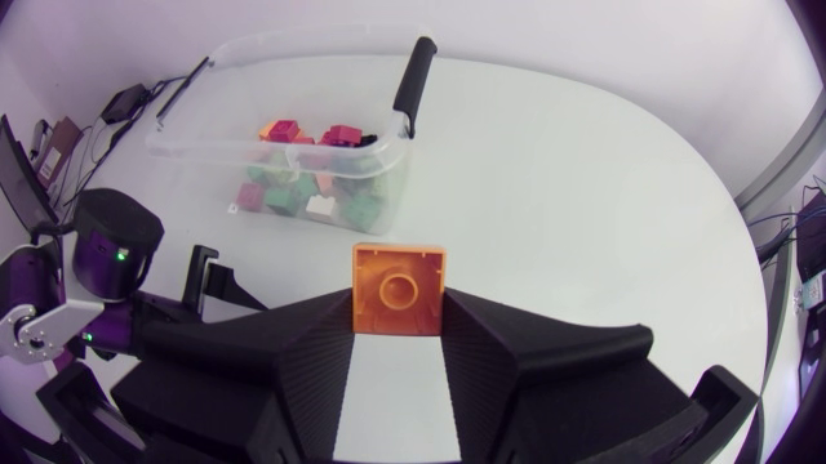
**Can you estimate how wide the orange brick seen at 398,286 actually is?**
3.2cm.

